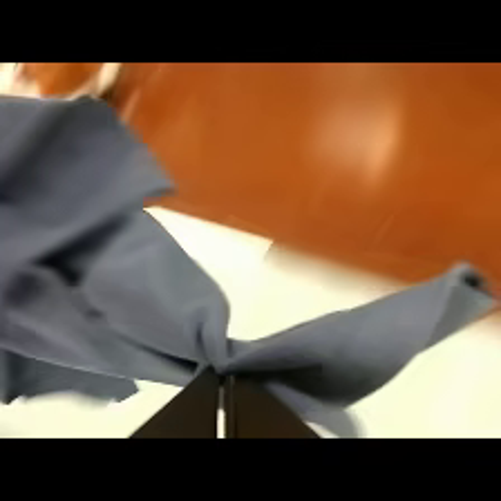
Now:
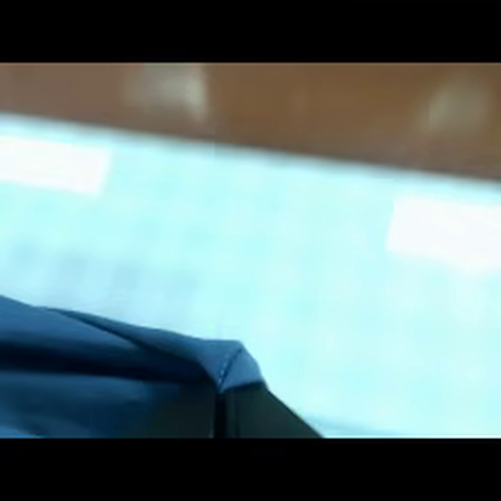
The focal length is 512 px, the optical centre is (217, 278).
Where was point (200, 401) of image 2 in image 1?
on the gripper
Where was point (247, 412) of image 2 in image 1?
on the gripper
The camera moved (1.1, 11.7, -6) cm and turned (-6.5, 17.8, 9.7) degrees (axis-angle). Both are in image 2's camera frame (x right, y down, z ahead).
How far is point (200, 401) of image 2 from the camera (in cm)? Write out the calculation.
In image 1: it moves with the camera, so can't triangulate
Depth by eye ≈ 15.5 cm
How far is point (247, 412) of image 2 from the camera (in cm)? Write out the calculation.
In image 1: it moves with the camera, so can't triangulate
Depth by eye ≈ 14.9 cm
